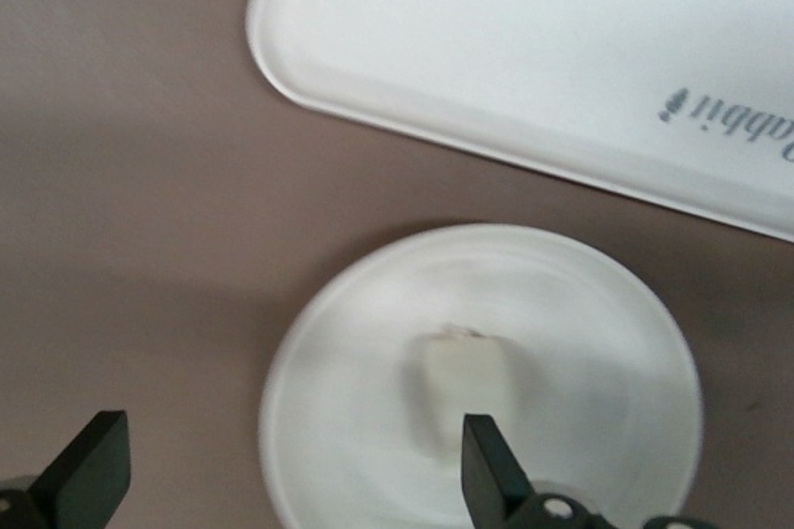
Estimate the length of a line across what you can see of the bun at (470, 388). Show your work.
Actual size ≈ 4.3 cm
Edges: (427, 402), (513, 376)
Apparent size = sqrt((513 - 427)^2 + (402 - 376)^2) = 90 px
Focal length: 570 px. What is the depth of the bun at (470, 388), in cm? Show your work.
Depth = focal length * actual size / apparent size = 570 * 4.3 / 90 = 27.2 cm
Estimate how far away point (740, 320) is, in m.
0.270
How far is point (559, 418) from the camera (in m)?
0.275
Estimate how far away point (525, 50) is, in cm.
24.6
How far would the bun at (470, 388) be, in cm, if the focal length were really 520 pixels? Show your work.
Depth = focal length * actual size / apparent size = 520 * 4.3 / 90 = 24.8 cm
